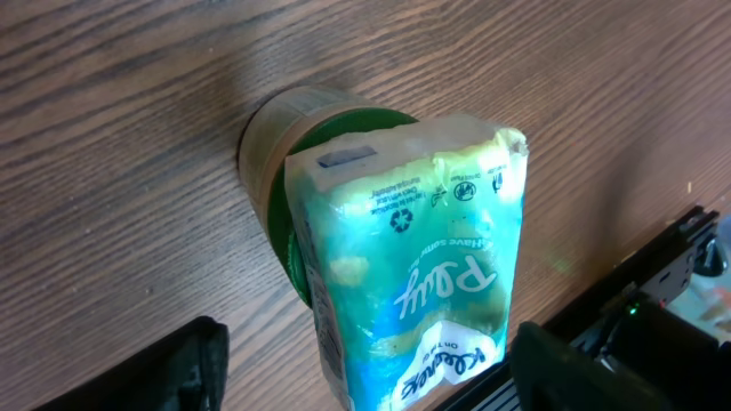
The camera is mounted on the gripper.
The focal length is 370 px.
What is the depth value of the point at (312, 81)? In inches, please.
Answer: 6.5 inches or so.
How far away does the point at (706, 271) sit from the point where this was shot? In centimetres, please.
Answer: 40.4 centimetres or so.
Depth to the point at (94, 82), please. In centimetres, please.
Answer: The depth is 13.1 centimetres.
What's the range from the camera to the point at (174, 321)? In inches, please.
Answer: Around 7.2 inches.
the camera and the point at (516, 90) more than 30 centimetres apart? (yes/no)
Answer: no
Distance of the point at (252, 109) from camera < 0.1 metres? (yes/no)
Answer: no
